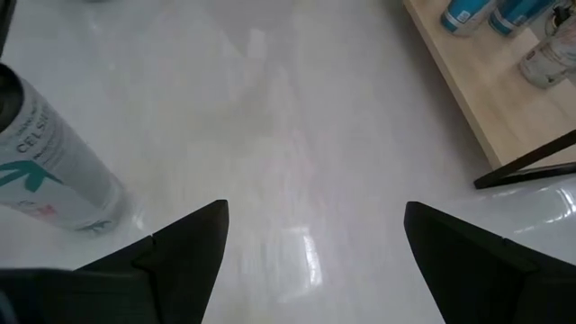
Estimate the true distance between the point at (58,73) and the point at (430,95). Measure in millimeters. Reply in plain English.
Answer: The point at (58,73) and the point at (430,95) are 469mm apart.
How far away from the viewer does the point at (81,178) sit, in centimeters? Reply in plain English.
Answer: The range from the camera to the point at (81,178) is 18.7cm.
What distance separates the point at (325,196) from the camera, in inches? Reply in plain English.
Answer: The point at (325,196) sits 12.6in from the camera.
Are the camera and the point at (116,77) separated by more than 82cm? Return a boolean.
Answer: false
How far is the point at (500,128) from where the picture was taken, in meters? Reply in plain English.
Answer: In this image, the depth of the point at (500,128) is roughly 0.348m.
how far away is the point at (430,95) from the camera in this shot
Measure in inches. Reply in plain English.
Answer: The distance from the camera to the point at (430,95) is 16.5in.
